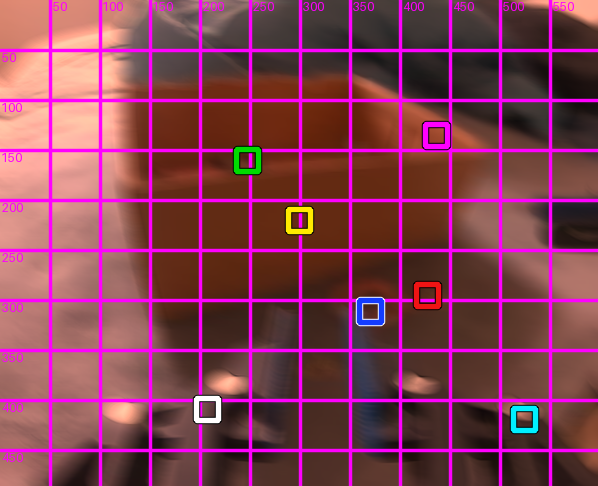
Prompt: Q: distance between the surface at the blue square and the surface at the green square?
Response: 0.231 metres

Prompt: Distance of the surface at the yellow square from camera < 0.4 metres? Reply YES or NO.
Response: YES

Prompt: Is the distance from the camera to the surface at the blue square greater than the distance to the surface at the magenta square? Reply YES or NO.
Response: NO

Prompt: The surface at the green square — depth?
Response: 0.391 metres

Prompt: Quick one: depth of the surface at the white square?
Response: 0.070 metres

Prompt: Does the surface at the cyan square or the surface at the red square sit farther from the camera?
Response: the surface at the red square

